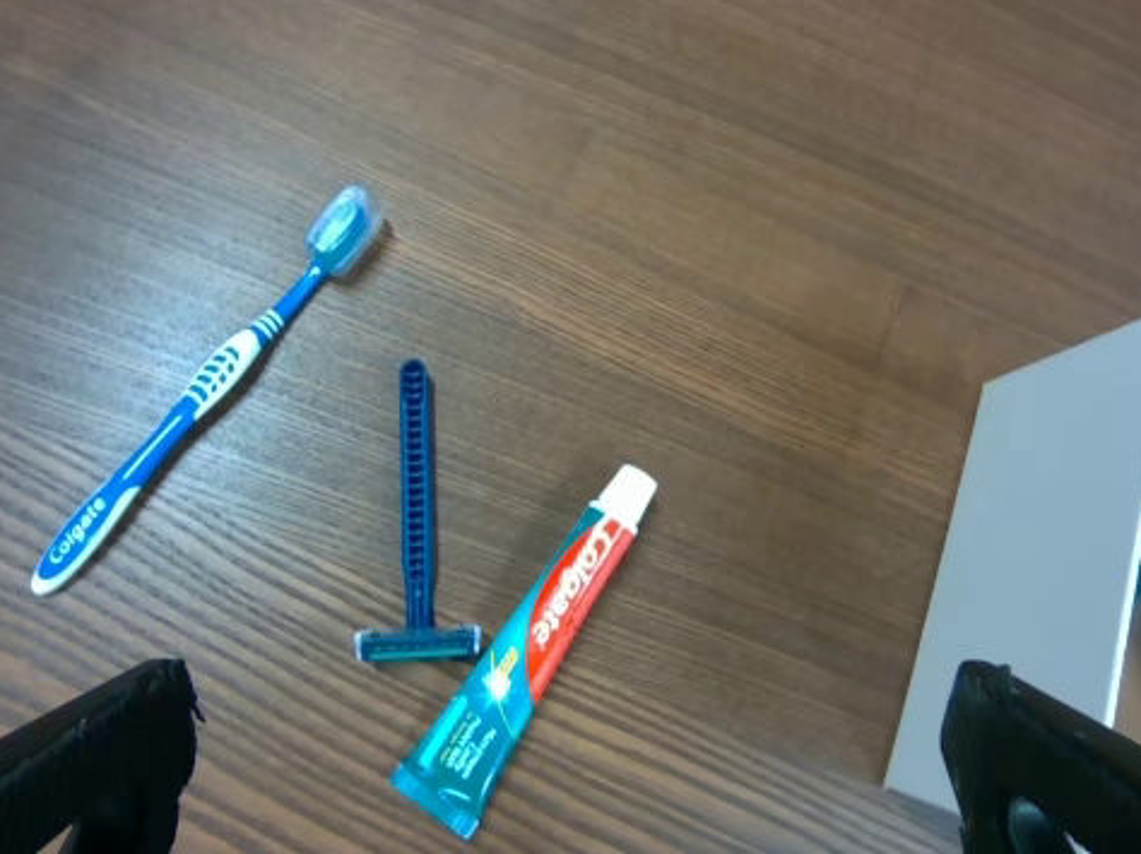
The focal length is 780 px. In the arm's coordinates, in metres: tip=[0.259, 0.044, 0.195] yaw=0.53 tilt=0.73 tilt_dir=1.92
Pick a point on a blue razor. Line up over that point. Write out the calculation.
Blue razor: at (424, 641)
Where the gripper would land: (481, 654)
Error right in the image: about -0.021 m
Error up in the image: about 0.004 m
Image right, in the arm's axes = (cos(yaw), sin(yaw)) = (cos(0.53), sin(0.53)) = (0.863, 0.506)
Image up, in the arm's axes = (-sin(yaw), cos(yaw)) = (-0.506, 0.863)
Move = error right * image right + error up * image up = -0.021 * (0.863, 0.506) + 0.004 * (-0.506, 0.863) = (-0.020, -0.007) m
New position = tip + move = (0.259, 0.044) + (-0.020, -0.007) = (0.239, 0.037) m
Length of the move = sqrt((-0.020)^2 + (-0.007)^2) = 0.021 m
Lined up to begin with (within 0.02 m)? 0.021 >= 0.02, so no
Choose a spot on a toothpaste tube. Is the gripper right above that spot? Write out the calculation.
Toothpaste tube: at (446, 773)
Where the gripper would land: (481, 654)
Error right in the image: about -0.011 m
Error up in the image: about -0.041 m
Image right, in the arm's axes = (cos(yaw), sin(yaw)) = (cos(0.53), sin(0.53)) = (0.863, 0.506)
Image up, in the arm's axes = (-sin(yaw), cos(yaw)) = (-0.506, 0.863)
Move = error right * image right + error up * image up = -0.011 * (0.863, 0.506) + (-0.041) * (-0.506, 0.863) = (0.011, -0.041) m
New position = tip + move = (0.259, 0.044) + (0.011, -0.041) = (0.270, 0.003) m
Length of the move = sqrt(0.011^2 + (-0.041)^2) = 0.042 m
Lined up (within 0.02 m)? 0.042 >= 0.02, so no
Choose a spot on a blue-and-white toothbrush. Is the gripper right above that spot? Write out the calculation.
Blue-and-white toothbrush: at (350, 220)
Where the gripper would land: (481, 654)
Error right in the image: about -0.058 m
Error up in the image: about 0.163 m
Image right, in the arm's axes = (cos(yaw), sin(yaw)) = (cos(0.53), sin(0.53)) = (0.863, 0.506)
Image up, in the arm's axes = (-sin(yaw), cos(yaw)) = (-0.506, 0.863)
Move = error right * image right + error up * image up = -0.058 * (0.863, 0.506) + 0.163 * (-0.506, 0.863) = (-0.133, 0.111) m
New position = tip + move = (0.259, 0.044) + (-0.133, 0.111) = (0.126, 0.155) m
Length of the move = sqrt((-0.133)^2 + 0.111^2) = 0.173 m
Lined up (within 0.02 m)? 0.173 >= 0.02, so no
